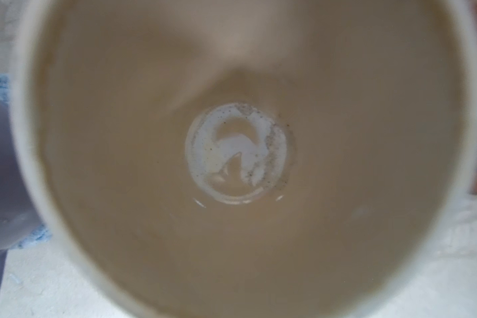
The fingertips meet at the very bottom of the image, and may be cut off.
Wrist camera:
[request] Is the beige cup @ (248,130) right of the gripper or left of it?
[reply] Right
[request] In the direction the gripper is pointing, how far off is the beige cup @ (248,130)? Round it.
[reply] About 6 cm
